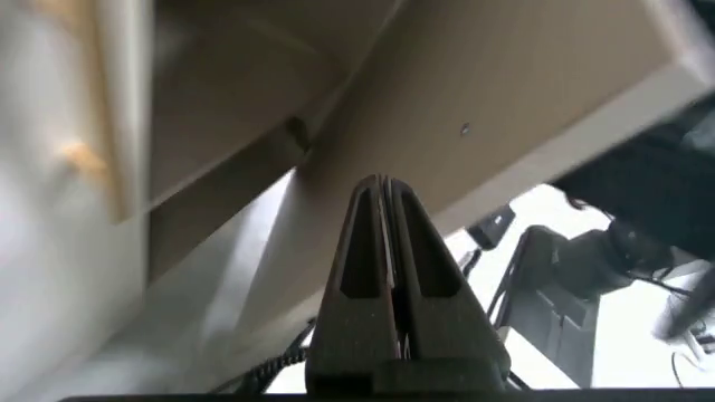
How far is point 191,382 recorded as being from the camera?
612 mm

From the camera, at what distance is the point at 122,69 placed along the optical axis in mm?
130
